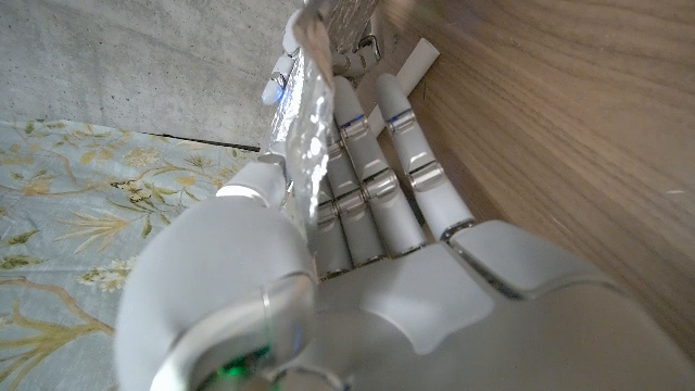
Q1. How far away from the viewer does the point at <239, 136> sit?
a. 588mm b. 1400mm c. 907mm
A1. c

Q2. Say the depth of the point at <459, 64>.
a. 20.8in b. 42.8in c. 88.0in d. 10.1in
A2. d

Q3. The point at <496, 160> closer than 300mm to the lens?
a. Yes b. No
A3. a

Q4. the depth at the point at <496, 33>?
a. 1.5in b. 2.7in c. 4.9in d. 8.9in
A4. d

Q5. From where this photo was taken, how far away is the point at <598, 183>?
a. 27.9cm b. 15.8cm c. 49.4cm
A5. b

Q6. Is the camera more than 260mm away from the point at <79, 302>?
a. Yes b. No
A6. a

